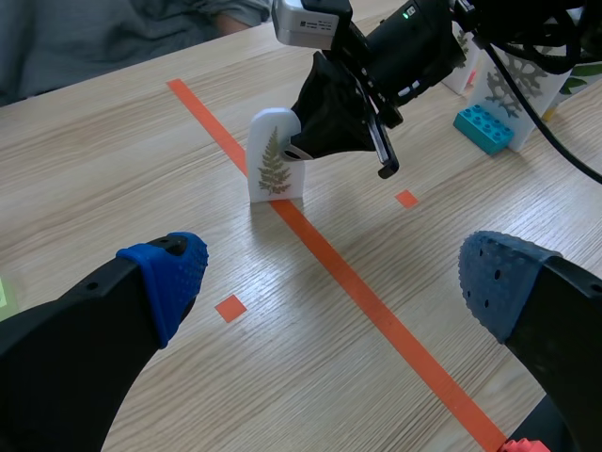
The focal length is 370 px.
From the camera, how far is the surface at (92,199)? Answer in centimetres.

Approximately 38.1 centimeters

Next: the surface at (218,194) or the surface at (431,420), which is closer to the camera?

The surface at (431,420)

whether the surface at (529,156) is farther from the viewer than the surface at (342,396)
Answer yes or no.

Yes

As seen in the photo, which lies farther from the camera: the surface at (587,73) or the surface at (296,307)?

The surface at (587,73)

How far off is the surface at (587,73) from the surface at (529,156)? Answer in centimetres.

Approximately 10.1 centimeters

